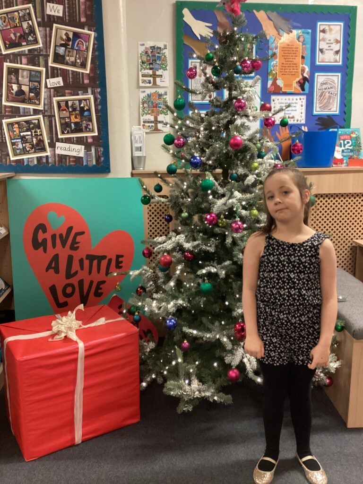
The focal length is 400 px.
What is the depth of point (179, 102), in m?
1.802
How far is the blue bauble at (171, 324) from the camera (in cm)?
186.2
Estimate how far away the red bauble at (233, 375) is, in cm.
177.9
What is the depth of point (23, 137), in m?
2.373
